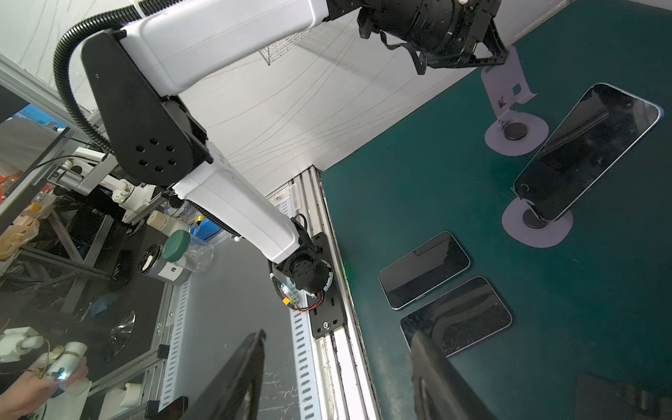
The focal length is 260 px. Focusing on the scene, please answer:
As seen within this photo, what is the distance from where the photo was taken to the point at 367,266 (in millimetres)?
512

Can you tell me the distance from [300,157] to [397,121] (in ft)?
0.906

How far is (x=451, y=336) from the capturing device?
0.385m

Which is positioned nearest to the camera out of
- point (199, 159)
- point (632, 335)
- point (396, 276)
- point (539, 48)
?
point (199, 159)

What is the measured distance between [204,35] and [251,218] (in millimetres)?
202

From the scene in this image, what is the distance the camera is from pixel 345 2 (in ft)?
0.823

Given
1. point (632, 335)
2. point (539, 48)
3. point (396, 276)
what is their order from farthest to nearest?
point (539, 48), point (396, 276), point (632, 335)

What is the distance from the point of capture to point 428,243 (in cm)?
46.7

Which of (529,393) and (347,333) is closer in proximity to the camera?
(529,393)

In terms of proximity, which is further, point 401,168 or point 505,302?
point 401,168

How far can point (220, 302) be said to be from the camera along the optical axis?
0.673 meters

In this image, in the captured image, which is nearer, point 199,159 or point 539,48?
point 199,159

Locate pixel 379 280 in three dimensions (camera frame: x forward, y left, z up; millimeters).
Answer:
(485, -80, -120)

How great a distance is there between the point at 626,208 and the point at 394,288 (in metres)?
0.337

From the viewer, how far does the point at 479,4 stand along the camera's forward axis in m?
0.283

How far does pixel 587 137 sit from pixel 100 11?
0.733 metres

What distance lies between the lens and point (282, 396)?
1.559ft

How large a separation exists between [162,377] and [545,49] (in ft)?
3.659

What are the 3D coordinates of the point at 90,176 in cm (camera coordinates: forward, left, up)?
(67.1, 63.3, 8.3)

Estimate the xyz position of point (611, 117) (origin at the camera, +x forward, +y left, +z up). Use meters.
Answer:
(0.271, -0.293, 0.092)

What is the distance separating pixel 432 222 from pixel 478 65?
248 millimetres

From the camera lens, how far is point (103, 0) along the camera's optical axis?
41.6 cm

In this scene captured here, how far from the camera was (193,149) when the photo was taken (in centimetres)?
26.0
